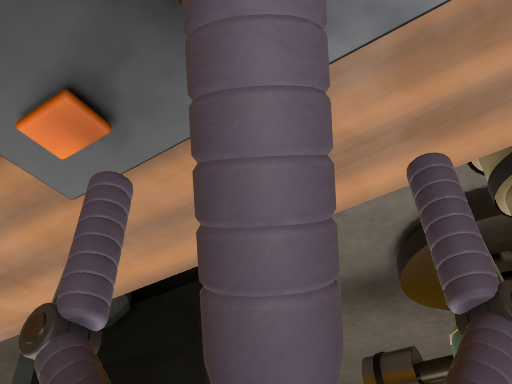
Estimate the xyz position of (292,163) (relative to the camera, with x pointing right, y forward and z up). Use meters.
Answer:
(0.003, 0.041, 0.002)

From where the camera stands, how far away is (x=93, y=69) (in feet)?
0.466

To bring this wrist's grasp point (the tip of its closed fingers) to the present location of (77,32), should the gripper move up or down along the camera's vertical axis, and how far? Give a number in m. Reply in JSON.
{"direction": "up", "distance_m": 0.020}

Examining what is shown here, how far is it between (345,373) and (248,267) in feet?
10.036

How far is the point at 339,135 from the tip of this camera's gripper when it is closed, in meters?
0.119

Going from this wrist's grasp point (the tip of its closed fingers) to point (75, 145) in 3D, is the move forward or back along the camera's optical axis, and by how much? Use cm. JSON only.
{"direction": "forward", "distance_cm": 3.0}

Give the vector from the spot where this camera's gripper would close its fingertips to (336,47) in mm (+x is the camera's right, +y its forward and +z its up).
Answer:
(21, 8, 17)

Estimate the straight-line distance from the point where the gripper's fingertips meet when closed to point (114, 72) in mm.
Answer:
47

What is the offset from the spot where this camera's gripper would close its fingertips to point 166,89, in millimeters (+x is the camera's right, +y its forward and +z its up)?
(-30, 18, 7)

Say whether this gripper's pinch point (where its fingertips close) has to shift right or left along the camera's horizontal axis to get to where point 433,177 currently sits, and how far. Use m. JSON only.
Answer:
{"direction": "right", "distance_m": 0.050}

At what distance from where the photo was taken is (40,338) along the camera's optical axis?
117 millimetres

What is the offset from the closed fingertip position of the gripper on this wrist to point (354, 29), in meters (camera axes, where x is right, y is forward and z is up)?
(0.025, 0.003, 0.021)

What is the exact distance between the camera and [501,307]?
114mm

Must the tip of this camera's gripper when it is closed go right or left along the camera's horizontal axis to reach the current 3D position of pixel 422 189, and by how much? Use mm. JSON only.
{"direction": "right", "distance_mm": 47}

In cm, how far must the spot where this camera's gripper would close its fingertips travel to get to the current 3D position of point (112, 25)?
4.6

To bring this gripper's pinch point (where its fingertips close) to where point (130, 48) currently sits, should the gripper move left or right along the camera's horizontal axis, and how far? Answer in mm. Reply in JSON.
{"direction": "left", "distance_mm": 38}

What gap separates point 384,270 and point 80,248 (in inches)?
74.48

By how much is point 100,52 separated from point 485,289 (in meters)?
0.121

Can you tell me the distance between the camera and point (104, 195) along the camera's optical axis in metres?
0.142

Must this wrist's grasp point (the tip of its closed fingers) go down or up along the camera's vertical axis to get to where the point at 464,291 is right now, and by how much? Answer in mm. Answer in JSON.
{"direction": "down", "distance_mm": 49}
